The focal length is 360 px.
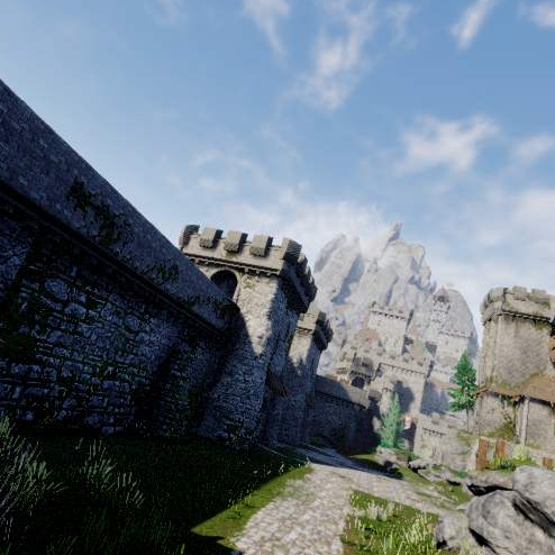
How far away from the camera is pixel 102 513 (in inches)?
316

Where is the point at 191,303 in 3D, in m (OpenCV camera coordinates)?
(-5.48, 1.74, 22.45)

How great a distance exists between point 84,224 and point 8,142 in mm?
3770

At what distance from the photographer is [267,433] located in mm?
33149

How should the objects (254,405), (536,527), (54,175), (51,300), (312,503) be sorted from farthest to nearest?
(254,405) > (312,503) > (51,300) > (54,175) > (536,527)

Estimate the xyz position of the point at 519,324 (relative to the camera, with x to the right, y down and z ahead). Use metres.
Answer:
(32.54, 6.49, 49.94)

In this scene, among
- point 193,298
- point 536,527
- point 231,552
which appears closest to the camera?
point 231,552

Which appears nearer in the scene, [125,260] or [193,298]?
[125,260]

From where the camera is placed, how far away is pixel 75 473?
10697mm

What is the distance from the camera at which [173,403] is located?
810 inches

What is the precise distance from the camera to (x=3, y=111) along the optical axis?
10611mm

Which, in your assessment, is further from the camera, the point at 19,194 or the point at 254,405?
the point at 254,405

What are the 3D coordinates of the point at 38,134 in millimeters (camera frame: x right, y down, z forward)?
(-7888, -4682, 11704)

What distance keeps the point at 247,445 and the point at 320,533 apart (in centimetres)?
1492

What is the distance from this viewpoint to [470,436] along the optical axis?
165 feet

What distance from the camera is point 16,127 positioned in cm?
1101

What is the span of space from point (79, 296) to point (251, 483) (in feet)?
37.0

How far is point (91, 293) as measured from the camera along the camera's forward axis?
15387mm

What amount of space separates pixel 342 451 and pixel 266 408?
1065 inches

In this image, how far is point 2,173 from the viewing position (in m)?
10.8

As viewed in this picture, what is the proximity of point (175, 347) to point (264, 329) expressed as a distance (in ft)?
27.7

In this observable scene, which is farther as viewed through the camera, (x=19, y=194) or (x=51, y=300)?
(x=51, y=300)

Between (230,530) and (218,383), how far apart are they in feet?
57.9
